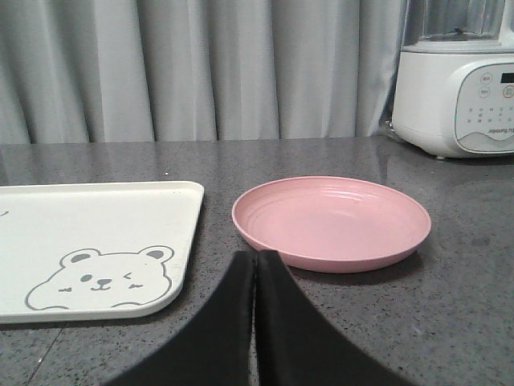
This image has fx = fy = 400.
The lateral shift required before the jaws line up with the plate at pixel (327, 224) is 3.1 inches to the right.
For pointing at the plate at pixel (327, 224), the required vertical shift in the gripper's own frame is down.
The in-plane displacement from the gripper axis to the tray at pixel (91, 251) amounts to 6.3 inches to the left and 5.3 inches down.
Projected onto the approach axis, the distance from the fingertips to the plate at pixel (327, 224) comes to 11.0 inches.
